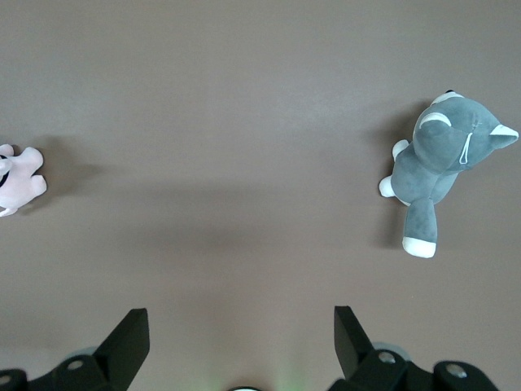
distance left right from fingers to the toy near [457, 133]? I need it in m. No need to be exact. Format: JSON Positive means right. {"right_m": 0.29}
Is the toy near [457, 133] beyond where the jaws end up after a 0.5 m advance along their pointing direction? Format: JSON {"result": false}
